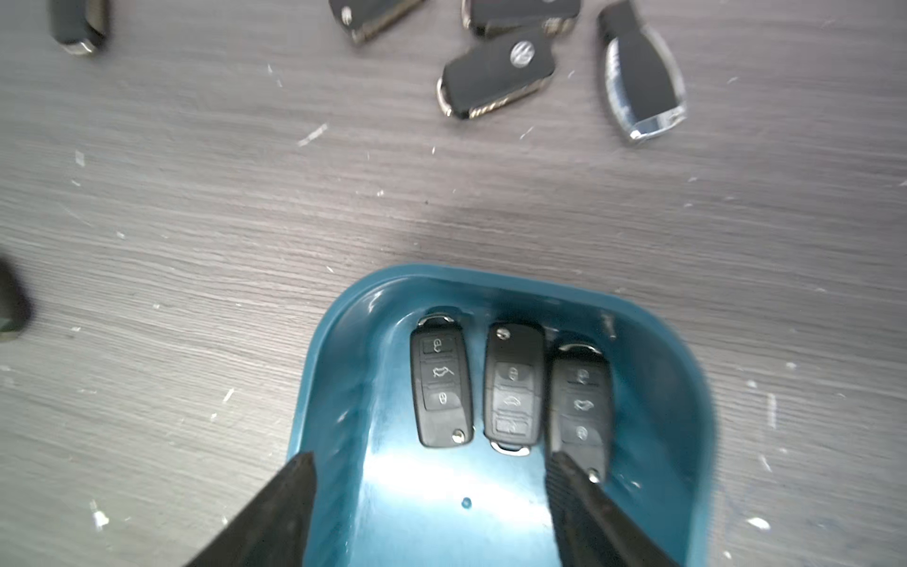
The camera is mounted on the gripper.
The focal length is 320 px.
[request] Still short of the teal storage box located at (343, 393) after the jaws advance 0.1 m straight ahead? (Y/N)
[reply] N
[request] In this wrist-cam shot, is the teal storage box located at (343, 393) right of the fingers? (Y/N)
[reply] N
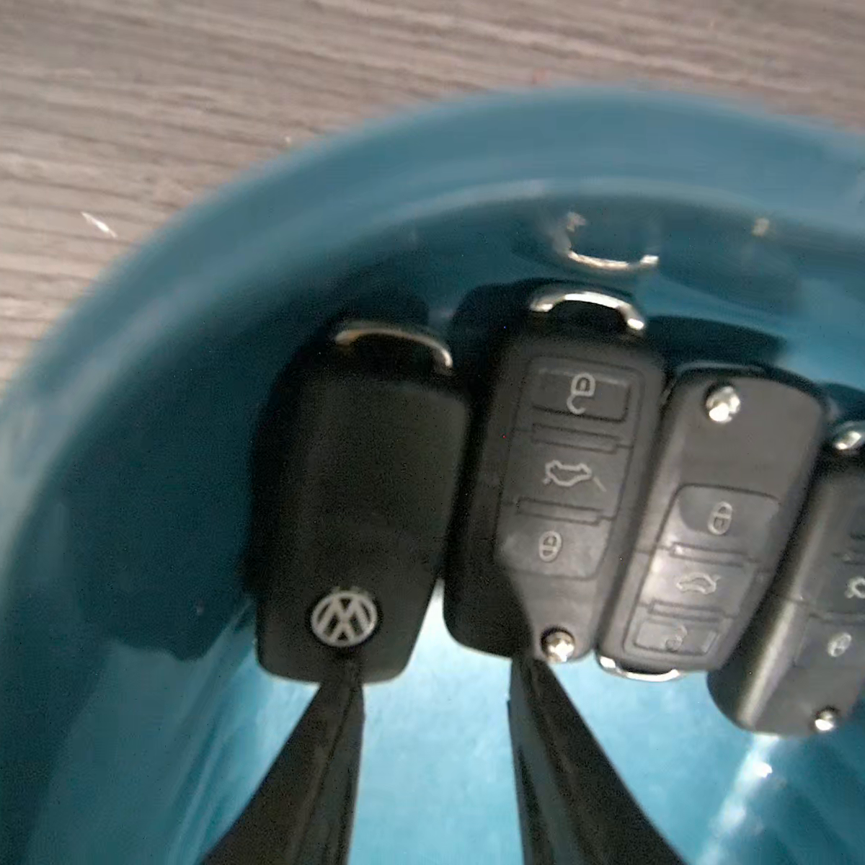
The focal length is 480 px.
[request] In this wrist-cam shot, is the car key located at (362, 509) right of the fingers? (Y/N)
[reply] N
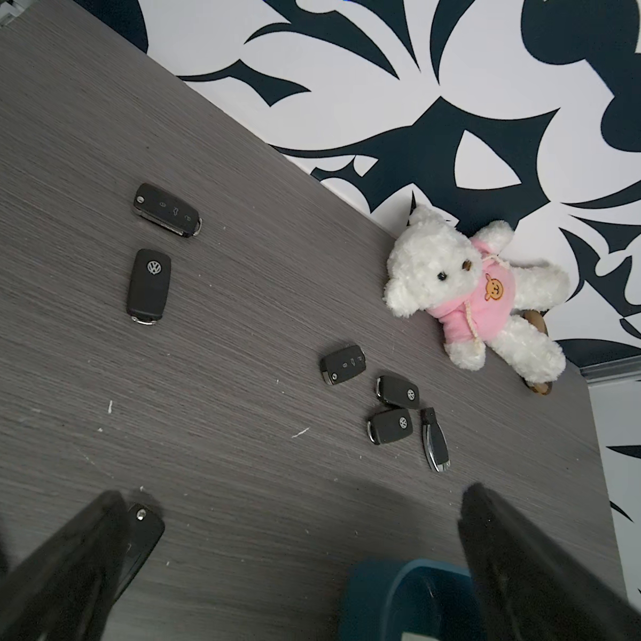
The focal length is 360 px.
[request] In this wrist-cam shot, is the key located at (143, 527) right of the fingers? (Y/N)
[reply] N
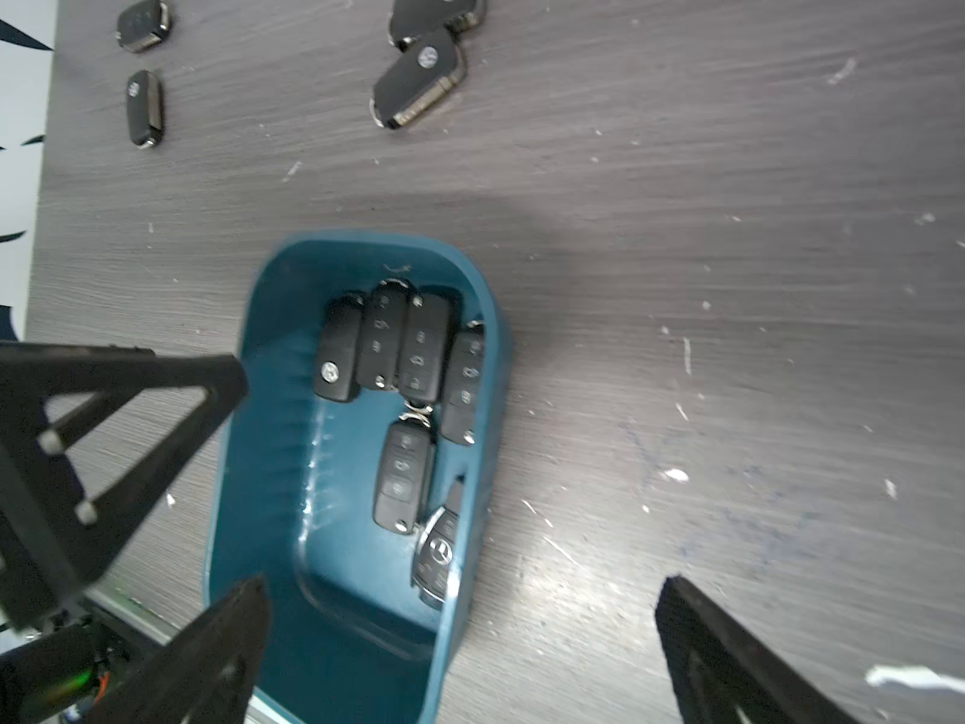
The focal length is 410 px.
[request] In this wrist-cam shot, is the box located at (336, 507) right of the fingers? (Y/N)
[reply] N
